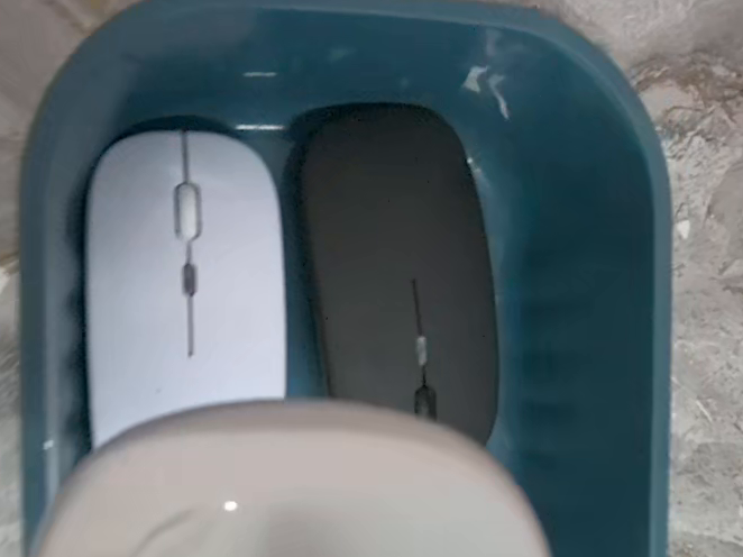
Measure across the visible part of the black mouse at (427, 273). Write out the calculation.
True size ~ 5.6 cm
Endpoints: (312, 293), (490, 263)
Size in pixels = sqrt((490 - 312)**2 + (293 - 263)**2) = 181 px
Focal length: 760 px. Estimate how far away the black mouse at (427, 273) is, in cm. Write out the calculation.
Distance = focal length * true size / size in pixels = 760 * 5.6 / 181 = 23.5 cm
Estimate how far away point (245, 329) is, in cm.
21.4
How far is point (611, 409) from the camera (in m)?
0.22
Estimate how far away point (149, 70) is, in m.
0.19
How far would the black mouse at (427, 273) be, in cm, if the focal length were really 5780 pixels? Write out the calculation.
Distance = focal length * true size / size in pixels = 5780 * 5.6 / 181 = 178.8 cm
